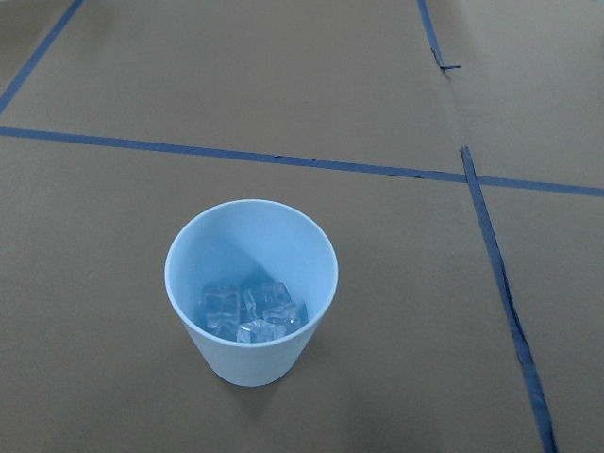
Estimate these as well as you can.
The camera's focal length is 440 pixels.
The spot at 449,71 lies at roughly 476 mm from the camera.
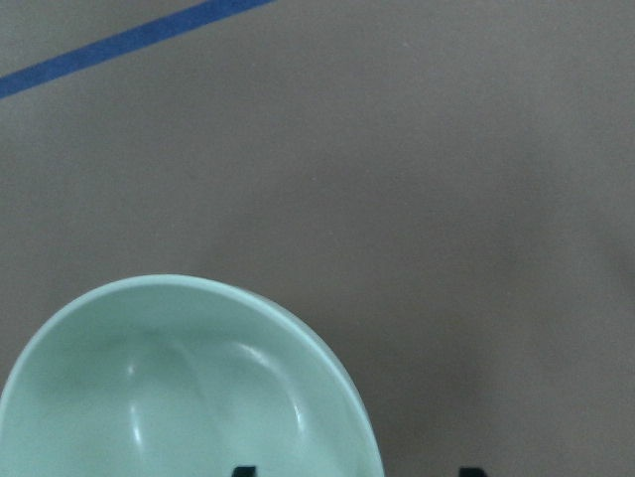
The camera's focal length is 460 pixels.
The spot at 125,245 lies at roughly 209 mm from the camera.
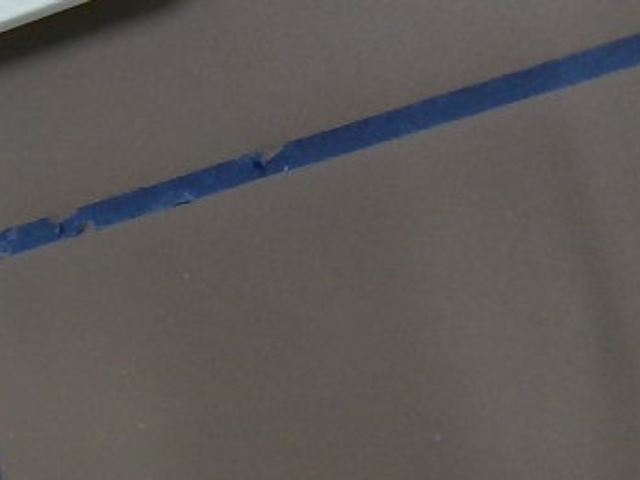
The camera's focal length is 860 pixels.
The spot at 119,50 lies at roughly 311 mm from the camera.
